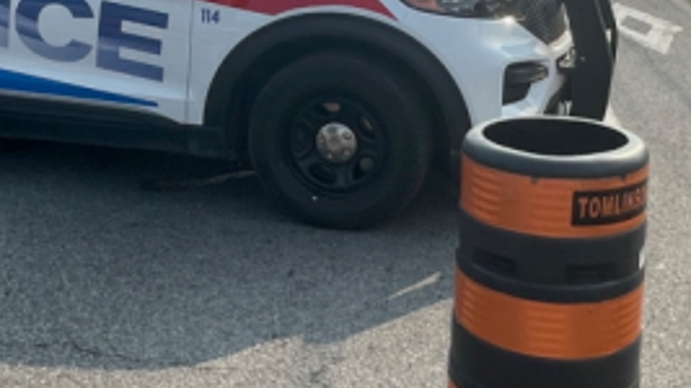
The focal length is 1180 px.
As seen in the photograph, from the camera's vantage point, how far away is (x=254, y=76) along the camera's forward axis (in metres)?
5.37

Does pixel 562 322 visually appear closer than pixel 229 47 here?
Yes

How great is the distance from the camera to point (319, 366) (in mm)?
4140

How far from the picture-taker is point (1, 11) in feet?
18.3

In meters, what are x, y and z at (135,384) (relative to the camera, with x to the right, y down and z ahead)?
(-0.70, 0.63, 3.99)

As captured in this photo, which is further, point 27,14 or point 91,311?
point 27,14

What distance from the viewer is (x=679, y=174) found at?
6547mm

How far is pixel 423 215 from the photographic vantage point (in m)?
5.65

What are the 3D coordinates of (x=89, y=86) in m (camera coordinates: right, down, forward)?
(-1.21, -0.50, 5.50)

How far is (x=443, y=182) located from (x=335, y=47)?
1.21m

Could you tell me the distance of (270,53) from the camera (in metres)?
5.26

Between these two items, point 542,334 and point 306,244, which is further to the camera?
point 306,244

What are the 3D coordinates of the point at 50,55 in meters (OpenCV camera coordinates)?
(-1.41, -0.66, 5.55)

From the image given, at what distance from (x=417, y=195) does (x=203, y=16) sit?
1.35 meters

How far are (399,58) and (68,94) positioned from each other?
1.61 meters

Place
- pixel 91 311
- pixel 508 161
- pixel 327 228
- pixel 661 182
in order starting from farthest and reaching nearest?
pixel 661 182 > pixel 327 228 > pixel 91 311 > pixel 508 161

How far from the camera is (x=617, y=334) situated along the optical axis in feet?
8.49

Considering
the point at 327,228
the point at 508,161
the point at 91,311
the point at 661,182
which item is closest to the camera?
the point at 508,161

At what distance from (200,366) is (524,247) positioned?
6.22 ft

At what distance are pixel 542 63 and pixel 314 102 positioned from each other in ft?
3.31

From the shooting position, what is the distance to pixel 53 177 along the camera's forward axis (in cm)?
622

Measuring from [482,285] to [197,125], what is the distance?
3.02 m

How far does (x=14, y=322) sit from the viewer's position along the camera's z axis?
4443mm
